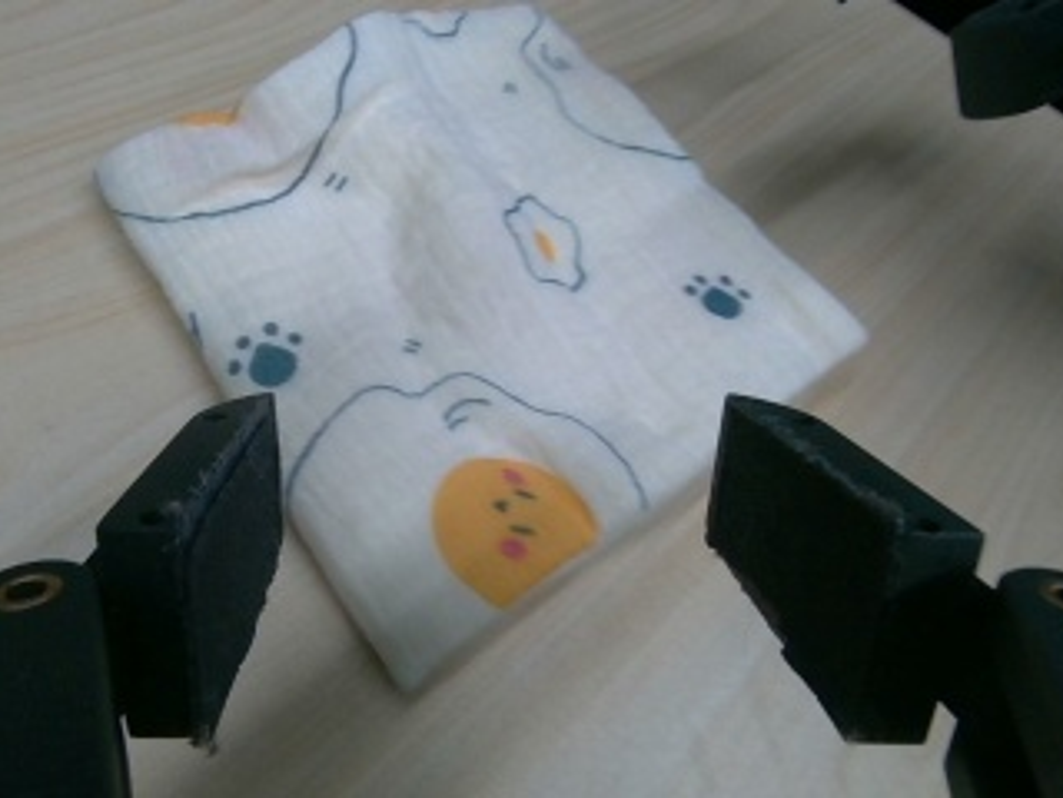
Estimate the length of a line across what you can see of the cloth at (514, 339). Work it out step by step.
True size ≈ 14.1 cm
Edge pixels: (315, 51), (644, 527)
Size in pixels = √((644 - 315)² + (527 - 51)²) = 579 px
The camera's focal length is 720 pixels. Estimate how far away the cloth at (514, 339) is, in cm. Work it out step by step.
Depth = focal length · true size / size in pixels = 720 · 14.1 / 579 = 17.5 cm
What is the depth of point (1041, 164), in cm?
29.1
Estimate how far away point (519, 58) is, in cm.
21.5
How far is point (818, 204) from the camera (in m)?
0.245
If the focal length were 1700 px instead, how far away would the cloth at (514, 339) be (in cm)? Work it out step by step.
Depth = focal length · true size / size in pixels = 1700 · 14.1 / 579 = 41.4 cm
